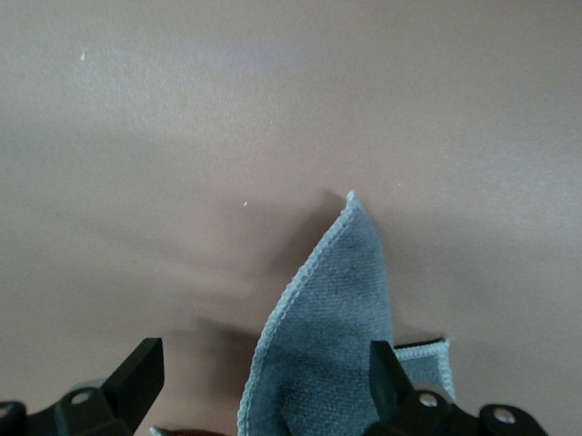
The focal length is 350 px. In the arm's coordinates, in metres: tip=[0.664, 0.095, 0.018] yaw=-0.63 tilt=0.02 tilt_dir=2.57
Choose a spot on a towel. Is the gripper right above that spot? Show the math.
Towel: pixel (327, 318)
Where the gripper would land: (270, 347)
Gap right in the picture ≈ 0.026 m
Gap up in the picture ≈ 0.013 m
Picture right, in the arm's axes = (cos(yaw), sin(yaw)) = (cos(-0.63), sin(-0.63)) = (0.808, -0.589)
Picture up, in the arm's axes = (-sin(yaw), cos(yaw)) = (0.589, 0.808)
Move = gap right · picture right + gap up · picture up = 0.026 · (0.808, -0.589) + 0.013 · (0.589, 0.808) = (0.029, -0.005) m
Goal = tip + move = (0.664, 0.095) + (0.029, -0.005) = (0.693, 0.090) m
Distance to move = √(0.029² + (-0.005)²) = 0.029 m
Lined up (within 0.02 m)? 0.029 ≥ 0.02, so no
